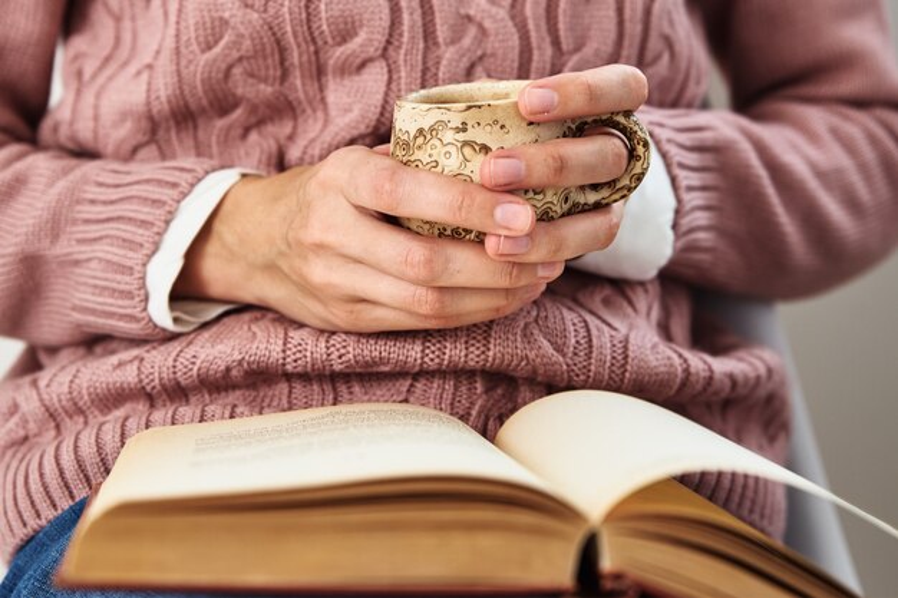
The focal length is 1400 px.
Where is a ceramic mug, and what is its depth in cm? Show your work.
Position in the image: (497, 126)
Opposite edges: (393, 129), (646, 169)
Apparent span = sqrt((646 - 393)^2 + (169 - 129)^2) = 256 px
True span ≈ 11.5 cm
Depth = focal length * true span / apparent span = 1400 * 11.5 / 256 = 62.9 cm
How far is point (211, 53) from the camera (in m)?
0.78
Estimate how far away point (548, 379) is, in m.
0.74
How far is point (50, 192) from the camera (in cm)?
78.9
